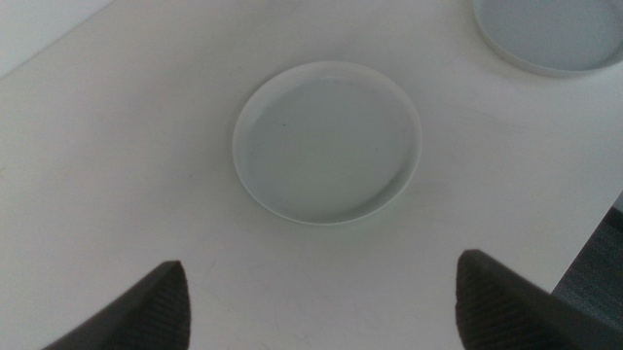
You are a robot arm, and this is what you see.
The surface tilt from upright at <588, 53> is 88 deg.
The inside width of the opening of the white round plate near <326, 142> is 18 cm.
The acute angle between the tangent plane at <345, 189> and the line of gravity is 87 deg.
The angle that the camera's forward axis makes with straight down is 29 deg.
